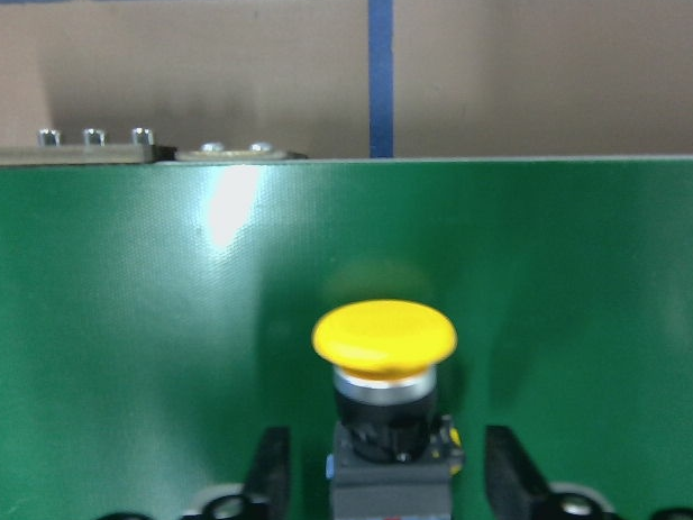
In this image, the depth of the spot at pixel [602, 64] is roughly 0.214 m.
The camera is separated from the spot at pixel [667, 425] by 0.171 m.
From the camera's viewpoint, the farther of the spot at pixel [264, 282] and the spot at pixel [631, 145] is the spot at pixel [631, 145].
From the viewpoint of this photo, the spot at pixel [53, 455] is 0.176 m away.
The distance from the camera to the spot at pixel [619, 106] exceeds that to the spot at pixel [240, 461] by 0.041 m.
